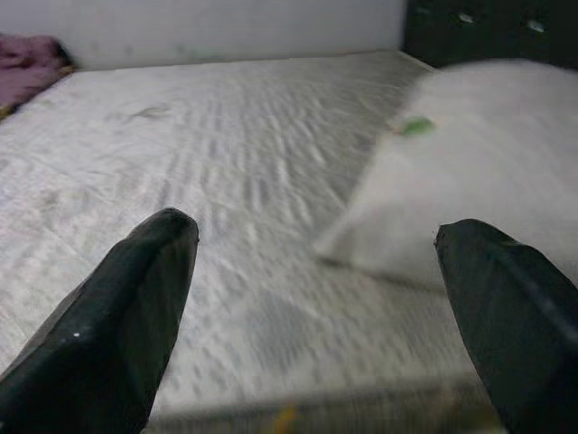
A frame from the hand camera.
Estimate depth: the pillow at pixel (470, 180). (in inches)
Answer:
Looks like 14.1 in.
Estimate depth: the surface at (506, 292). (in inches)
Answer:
Looks like 2.8 in.
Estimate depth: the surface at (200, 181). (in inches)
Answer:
Looks like 24.7 in.
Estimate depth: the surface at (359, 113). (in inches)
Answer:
Looks like 34.4 in.
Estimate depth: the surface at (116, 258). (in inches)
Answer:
Looks like 2.7 in.
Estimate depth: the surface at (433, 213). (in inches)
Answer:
Looks like 14.1 in.
